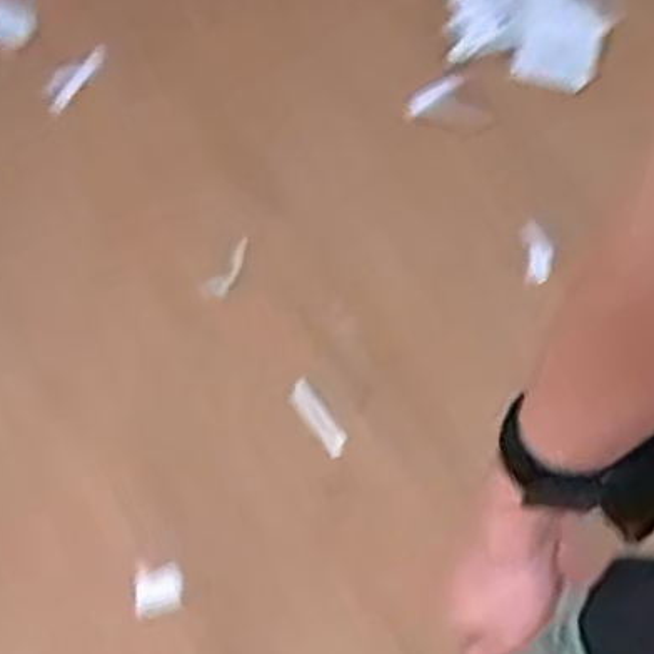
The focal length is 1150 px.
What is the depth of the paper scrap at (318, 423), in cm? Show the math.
Endpoints: (293, 386), (343, 454)
Actual span: about 9.5 cm
Span in the image = sqrt((343 - 293)^2 + (454 - 386)^2) = 84 px
Depth = focal length * actual span / span in the image = 1150 * 9.5 / 84 = 130.1 cm
